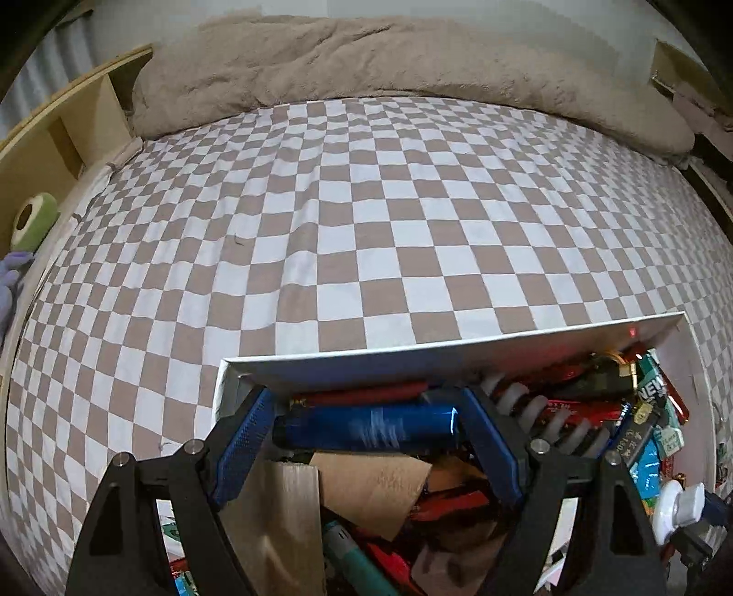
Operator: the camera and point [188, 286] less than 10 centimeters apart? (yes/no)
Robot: no
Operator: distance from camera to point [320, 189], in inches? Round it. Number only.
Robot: 13
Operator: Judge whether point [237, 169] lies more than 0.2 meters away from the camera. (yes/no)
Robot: yes
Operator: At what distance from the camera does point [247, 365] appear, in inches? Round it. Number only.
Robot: 4
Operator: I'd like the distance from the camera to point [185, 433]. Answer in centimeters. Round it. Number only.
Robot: 19
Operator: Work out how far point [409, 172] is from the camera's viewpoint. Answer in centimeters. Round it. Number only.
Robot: 34
